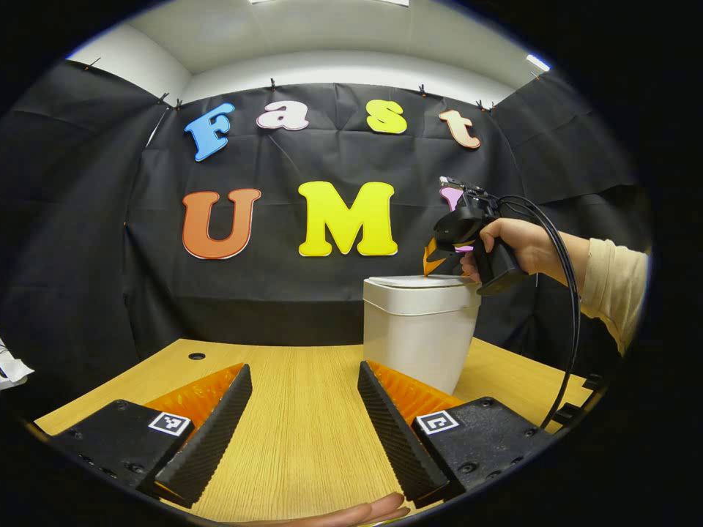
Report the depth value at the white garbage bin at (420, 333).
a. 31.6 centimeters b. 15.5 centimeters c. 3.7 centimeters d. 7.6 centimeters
a.
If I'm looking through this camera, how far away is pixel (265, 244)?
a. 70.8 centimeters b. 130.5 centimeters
a.
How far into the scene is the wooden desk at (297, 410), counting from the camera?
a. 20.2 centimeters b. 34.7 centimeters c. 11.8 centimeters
b.
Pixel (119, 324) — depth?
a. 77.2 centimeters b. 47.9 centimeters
b.
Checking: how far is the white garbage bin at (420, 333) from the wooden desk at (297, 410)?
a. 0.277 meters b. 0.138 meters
a.
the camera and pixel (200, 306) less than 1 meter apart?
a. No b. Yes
b.
